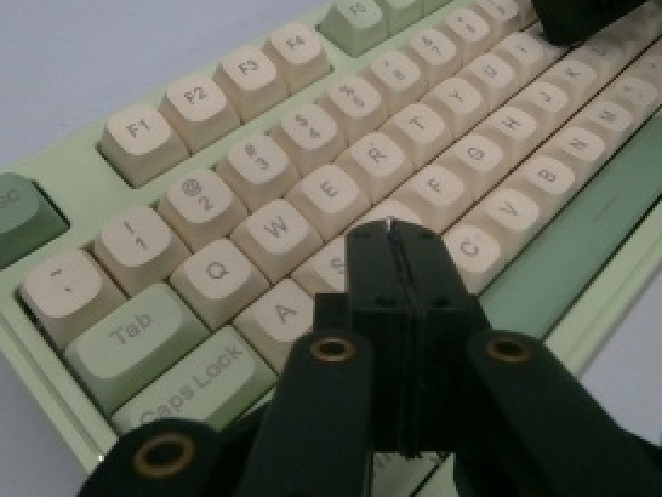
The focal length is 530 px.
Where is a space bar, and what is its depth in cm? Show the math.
Location: (529, 296)
Opposite edges: (573, 202), (618, 246)
Apparent size = √((618 − 573)² + (246 − 202)²) = 63 px
Actual size ≈ 1.7 cm
Depth = focal length × actual size ÷ apparent size = 530 × 1.7 ÷ 63 = 14.3 cm
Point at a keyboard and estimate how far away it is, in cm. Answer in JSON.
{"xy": [137, 253], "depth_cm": 12.4}
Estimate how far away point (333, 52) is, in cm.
17.9
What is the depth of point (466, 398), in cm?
6.8
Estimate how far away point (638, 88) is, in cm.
17.9
